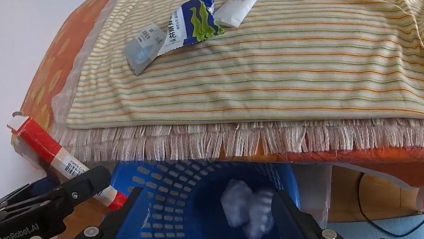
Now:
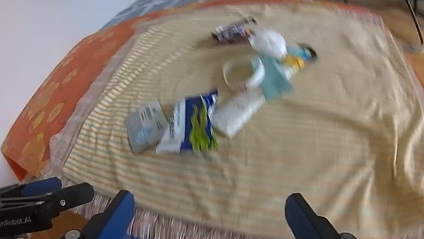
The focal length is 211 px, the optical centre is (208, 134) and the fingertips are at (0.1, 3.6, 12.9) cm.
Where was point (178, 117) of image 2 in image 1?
[177, 22]
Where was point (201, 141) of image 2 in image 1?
[206, 34]
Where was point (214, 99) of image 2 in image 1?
[212, 0]
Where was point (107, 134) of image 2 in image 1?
[107, 70]
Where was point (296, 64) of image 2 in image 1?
out of view
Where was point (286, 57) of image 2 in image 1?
out of view
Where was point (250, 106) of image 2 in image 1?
out of view
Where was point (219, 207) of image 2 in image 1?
[240, 96]
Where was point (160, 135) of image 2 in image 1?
[161, 46]
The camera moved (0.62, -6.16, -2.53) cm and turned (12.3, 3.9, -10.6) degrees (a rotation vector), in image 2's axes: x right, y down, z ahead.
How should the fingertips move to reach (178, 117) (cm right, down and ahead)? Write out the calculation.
Match in image 1: (177, 22)
Lens distortion: too large to triangulate
Estimated depth ≈ 25.1 cm
Right of the camera = (x - centre x) * depth / focal length = (178 - 208) * 25.1 / 211 = -3.6 cm
Down from the camera = (y - centre y) * depth / focal length = (117 - 134) * 25.1 / 211 = -2.0 cm
Offset = (right, down, depth) - fingertips = (-3.6, -2.0, 25.1) - (0.1, 3.6, 12.9) = (-3.7, -5.6, 12.2) cm
Would closing now pinch that exact spot? no
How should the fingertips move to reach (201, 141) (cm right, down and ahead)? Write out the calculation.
Match in image 1: (206, 34)
Lens distortion: too large to triangulate
Estimated depth ≈ 22.5 cm
Right of the camera = (x - centre x) * depth / focal length = (201 - 208) * 22.5 / 211 = -0.7 cm
Down from the camera = (y - centre y) * depth / focal length = (141 - 134) * 22.5 / 211 = 0.7 cm
Offset = (right, down, depth) - fingertips = (-0.7, 0.7, 22.5) - (0.1, 3.6, 12.9) = (-0.8, -2.9, 9.6) cm
Would closing now pinch that exact spot? no
